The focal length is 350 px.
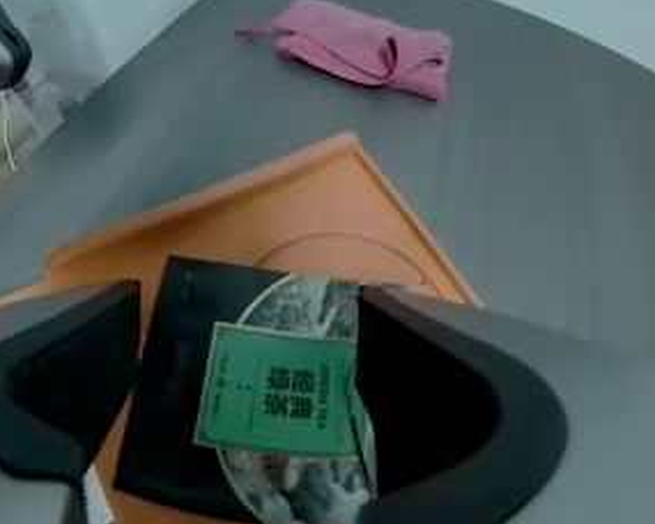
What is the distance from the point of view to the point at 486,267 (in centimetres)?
22.1

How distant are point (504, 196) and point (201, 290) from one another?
214 mm

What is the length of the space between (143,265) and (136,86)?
19.3 cm

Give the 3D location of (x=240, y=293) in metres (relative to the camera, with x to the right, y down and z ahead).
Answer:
(-0.029, 0.011, 0.120)

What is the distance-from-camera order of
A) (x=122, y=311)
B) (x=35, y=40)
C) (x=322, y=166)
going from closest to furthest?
(x=122, y=311)
(x=322, y=166)
(x=35, y=40)

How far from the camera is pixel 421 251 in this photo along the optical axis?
0.135 m

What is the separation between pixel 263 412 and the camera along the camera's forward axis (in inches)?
4.27

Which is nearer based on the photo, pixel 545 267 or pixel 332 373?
pixel 332 373

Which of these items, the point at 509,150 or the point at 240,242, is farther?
the point at 509,150

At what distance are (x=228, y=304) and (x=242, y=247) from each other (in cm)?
2.1

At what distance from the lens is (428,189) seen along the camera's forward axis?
23.4cm

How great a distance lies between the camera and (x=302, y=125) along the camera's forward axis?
0.235 meters

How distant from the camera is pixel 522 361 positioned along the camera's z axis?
59mm

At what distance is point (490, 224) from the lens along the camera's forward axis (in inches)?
9.16

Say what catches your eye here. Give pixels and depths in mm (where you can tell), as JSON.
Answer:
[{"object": "crumpled pink cloth", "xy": [357, 49], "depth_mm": 246}, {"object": "orange tray", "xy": [288, 205], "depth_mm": 133}, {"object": "worktop", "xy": [621, 173]}, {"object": "dark packet", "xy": [258, 426], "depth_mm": 107}]

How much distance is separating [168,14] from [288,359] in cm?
31.5

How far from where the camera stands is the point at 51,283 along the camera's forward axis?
0.351ft

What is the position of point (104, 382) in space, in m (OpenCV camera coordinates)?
(-0.052, 0.033, 0.079)
